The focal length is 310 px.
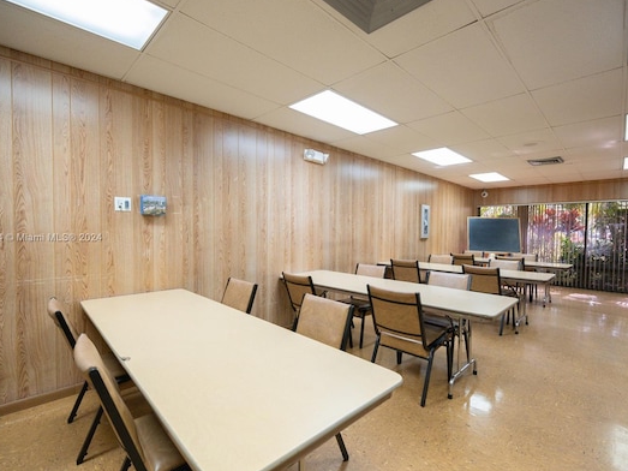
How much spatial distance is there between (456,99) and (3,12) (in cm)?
316

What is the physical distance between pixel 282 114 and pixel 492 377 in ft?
10.6

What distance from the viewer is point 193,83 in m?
2.67

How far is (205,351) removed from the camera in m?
1.52

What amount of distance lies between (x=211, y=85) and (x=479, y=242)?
687 cm

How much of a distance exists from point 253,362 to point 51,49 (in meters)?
2.49

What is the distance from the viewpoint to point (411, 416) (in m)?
2.15

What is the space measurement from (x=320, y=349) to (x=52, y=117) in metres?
2.52

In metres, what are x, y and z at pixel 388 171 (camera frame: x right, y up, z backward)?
(1.35, 1.14, -5.46)

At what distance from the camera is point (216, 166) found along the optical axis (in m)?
3.25

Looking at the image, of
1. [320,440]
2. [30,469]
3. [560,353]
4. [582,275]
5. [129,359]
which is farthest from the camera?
[582,275]

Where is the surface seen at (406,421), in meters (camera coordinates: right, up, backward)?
(0.65, -1.28, -2.09)

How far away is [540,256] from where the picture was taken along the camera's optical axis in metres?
7.32

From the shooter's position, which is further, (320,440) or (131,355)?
(131,355)

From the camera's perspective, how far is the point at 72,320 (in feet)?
8.12

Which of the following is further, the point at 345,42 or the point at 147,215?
the point at 147,215

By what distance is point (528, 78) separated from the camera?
231cm

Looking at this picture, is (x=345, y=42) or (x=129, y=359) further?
(x=345, y=42)

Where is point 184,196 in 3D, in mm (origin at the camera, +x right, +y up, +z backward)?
(-1211, 366, -3026)

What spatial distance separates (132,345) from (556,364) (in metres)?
3.60

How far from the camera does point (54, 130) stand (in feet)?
7.83

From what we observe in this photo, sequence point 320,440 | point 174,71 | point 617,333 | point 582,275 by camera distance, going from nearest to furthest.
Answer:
point 320,440 < point 174,71 < point 617,333 < point 582,275

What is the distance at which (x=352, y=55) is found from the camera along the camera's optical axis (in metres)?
2.15
